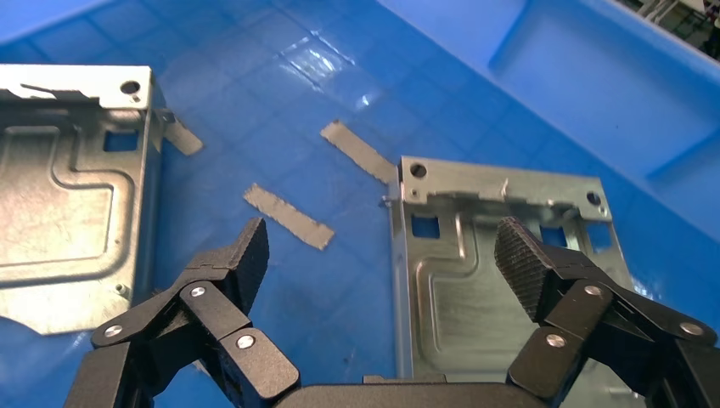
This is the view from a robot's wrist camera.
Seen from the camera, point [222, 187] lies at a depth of 216 mm.
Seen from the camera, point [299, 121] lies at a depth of 250 mm.
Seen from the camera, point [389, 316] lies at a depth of 204 mm.
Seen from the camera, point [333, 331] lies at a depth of 194 mm.
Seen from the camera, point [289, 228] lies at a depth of 214 mm.
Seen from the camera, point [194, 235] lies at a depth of 200 mm.
